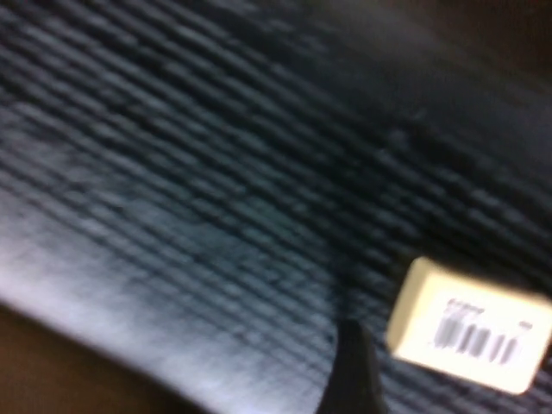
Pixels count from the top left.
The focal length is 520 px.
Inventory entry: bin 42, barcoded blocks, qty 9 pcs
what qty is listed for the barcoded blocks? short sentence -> The listed quantity is 9 pcs.
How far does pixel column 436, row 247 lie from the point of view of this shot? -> 135 mm.
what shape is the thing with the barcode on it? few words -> Small rectangular block
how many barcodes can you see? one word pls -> One
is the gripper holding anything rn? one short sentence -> No, nothing is visibly held in the gripper.
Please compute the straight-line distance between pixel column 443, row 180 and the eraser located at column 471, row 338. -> 39 mm.
